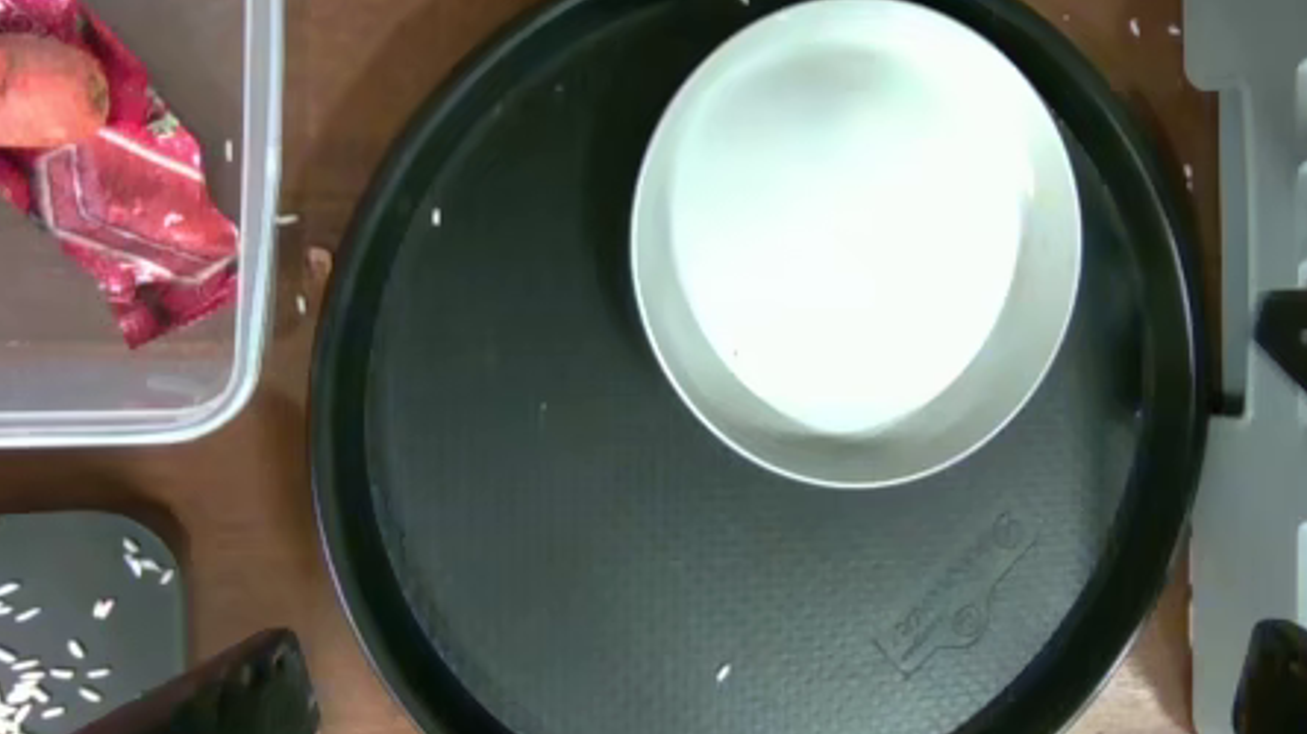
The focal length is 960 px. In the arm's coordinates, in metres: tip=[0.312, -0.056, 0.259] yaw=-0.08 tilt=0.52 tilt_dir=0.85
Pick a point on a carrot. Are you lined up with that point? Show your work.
Carrot: pixel (7, 89)
Where the gripper would land: (545, 396)
Error right in the image ~ -0.151 m
Error up in the image ~ 0.094 m
Image right, in the arm's axes = (cos(yaw), sin(yaw)) = (cos(-0.08), sin(-0.08)) = (0.997, -0.080)
Image up, in the arm's axes = (-sin(yaw), cos(yaw)) = (0.080, 0.997)
Move = error right * image right + error up * image up = -0.151 * (0.997, -0.080) + 0.094 * (0.080, 0.997) = (-0.143, 0.106) m
New position = tip + move = (0.312, -0.056) + (-0.143, 0.106) = (0.169, 0.050) m
Length of the move = sqrt((-0.143)**2 + 0.106**2) = 0.178 m
Lined up (within 0.02 m)? 0.178 >= 0.02, so no
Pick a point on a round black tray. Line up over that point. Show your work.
Round black tray: pixel (726, 659)
Where the gripper would land: (545, 396)
Error right in the image ~ 0.070 m
Error up in the image ~ -0.107 m
Image right, in the arm's axes = (cos(yaw), sin(yaw)) = (cos(-0.08), sin(-0.08)) = (0.997, -0.080)
Image up, in the arm's axes = (-sin(yaw), cos(yaw)) = (0.080, 0.997)
Move = error right * image right + error up * image up = 0.070 * (0.997, -0.080) + (-0.107) * (0.080, 0.997) = (0.061, -0.112) m
New position = tip + move = (0.312, -0.056) + (0.061, -0.112) = (0.373, -0.168) m
Length of the move = sqrt(0.061**2 + (-0.112)**2) = 0.128 m
Lined up to begin with (within 0.02 m)? 0.128 >= 0.02, so no
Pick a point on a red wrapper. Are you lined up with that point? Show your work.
Red wrapper: pixel (113, 189)
Where the gripper would land: (545, 396)
Error right in the image ~ -0.132 m
Error up in the image ~ 0.069 m
Image right, in the arm's axes = (cos(yaw), sin(yaw)) = (cos(-0.08), sin(-0.08)) = (0.997, -0.080)
Image up, in the arm's axes = (-sin(yaw), cos(yaw)) = (0.080, 0.997)
Move = error right * image right + error up * image up = -0.132 * (0.997, -0.080) + 0.069 * (0.080, 0.997) = (-0.126, 0.079) m
New position = tip + move = (0.312, -0.056) + (-0.126, 0.079) = (0.186, 0.023) m
Length of the move = sqrt((-0.126)**2 + 0.079**2) = 0.149 m
Lined up (within 0.02 m)? 0.149 >= 0.02, so no
